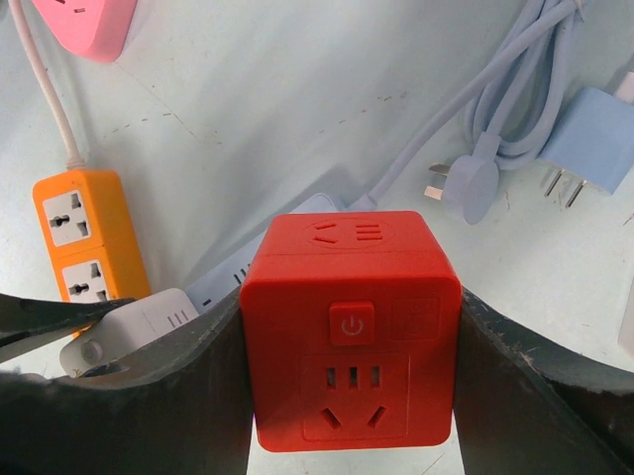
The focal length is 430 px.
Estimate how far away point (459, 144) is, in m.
0.256
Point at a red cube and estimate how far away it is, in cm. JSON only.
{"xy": [350, 337], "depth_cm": 11.2}
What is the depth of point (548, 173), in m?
0.246
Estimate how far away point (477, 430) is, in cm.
10.1
